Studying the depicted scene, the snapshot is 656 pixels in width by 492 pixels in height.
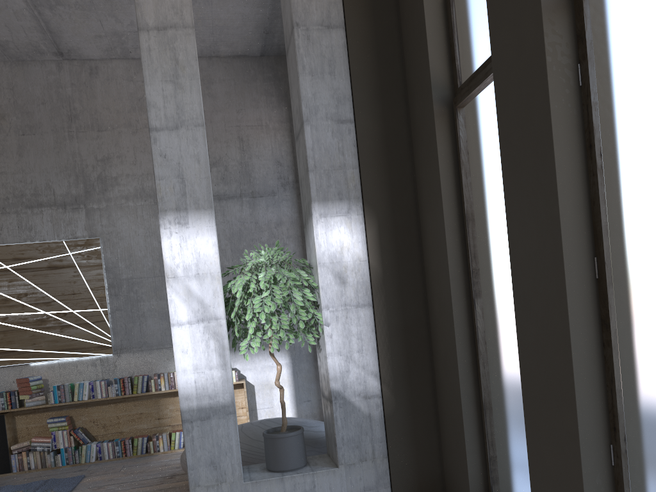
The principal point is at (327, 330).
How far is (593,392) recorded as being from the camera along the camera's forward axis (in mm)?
2704

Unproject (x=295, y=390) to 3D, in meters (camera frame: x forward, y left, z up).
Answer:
(7.77, 0.46, -0.83)

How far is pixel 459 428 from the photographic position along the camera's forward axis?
163 inches

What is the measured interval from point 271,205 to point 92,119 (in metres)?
2.52

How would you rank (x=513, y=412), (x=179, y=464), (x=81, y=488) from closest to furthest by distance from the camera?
(x=513, y=412) → (x=81, y=488) → (x=179, y=464)

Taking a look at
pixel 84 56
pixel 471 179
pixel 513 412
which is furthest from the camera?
pixel 84 56

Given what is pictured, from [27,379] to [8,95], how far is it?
358cm

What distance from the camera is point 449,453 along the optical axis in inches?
172

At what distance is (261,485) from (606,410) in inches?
101

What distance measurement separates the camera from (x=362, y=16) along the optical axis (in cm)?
438

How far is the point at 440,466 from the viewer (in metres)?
4.55

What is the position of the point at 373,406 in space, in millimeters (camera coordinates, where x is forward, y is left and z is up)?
(4449, -363, -601)

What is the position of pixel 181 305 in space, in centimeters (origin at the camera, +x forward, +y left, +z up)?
(418, 109, 19)

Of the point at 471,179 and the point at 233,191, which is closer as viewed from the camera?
the point at 471,179

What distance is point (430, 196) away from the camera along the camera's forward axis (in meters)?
4.19

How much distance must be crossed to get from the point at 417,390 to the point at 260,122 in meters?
4.83

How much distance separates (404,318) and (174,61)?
8.49 ft

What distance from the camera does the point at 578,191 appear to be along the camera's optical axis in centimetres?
267

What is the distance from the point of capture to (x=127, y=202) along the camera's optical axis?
7.33 m

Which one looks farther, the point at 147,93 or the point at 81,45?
the point at 81,45

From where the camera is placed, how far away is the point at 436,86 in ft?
13.0

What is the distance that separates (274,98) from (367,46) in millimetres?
3549
